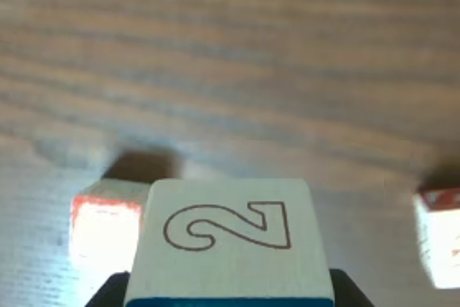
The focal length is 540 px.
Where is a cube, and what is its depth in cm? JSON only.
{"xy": [230, 292], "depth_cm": 7.4}
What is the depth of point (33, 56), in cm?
24.7
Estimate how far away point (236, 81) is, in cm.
23.3
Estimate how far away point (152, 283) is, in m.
0.08
